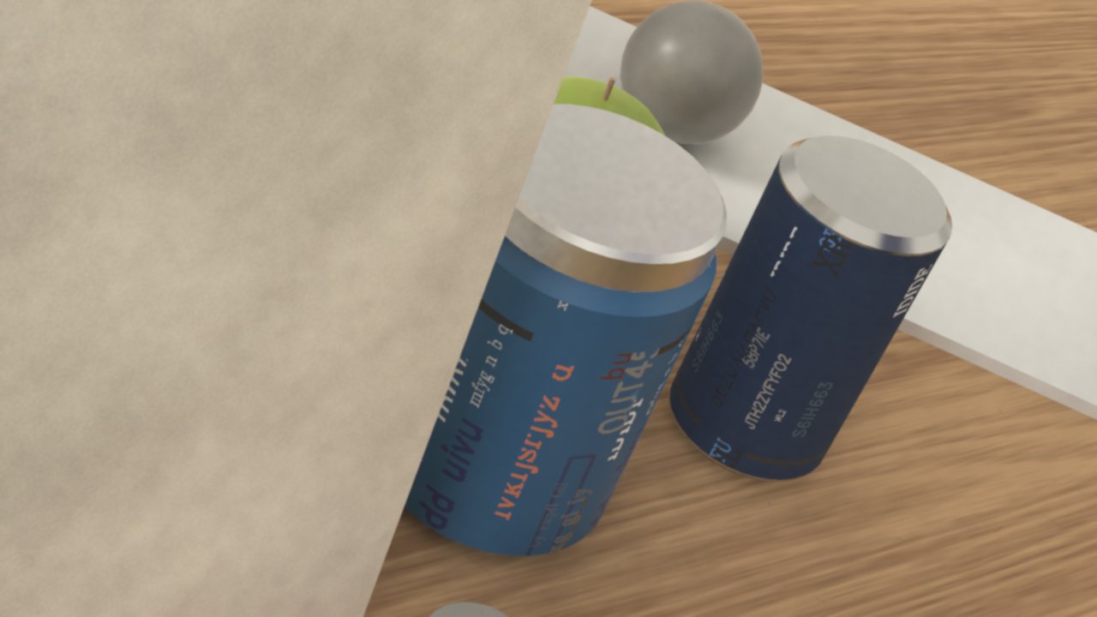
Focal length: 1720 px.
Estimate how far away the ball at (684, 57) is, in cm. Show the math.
Real size ≈ 6.5 cm
Opposite edges: (647, 17), (743, 121)
Size in pixels = √((743 − 647)² + (121 − 17)²) = 142 px
Depth = focal length × real size / size in pixels = 1720 × 6.5 / 142 = 78.7 cm
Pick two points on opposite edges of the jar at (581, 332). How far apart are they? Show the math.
Real size ≈ 15.0 cm
Opposite edges: (499, 554), (656, 131)
Size in pixels = √((656 − 499)² + (554 − 131)²) = 451 px
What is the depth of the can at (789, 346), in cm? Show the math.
Real size ≈ 13.3 cm
Opposite edges: (728, 469), (888, 151)
Size in pixels = √((888 − 728)² + (469 − 151)²) = 356 px
Depth = focal length × real size / size in pixels = 1720 × 13.3 / 356 = 64.3 cm
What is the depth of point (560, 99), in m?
0.691
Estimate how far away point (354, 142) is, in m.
0.370
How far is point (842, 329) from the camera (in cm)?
60.7
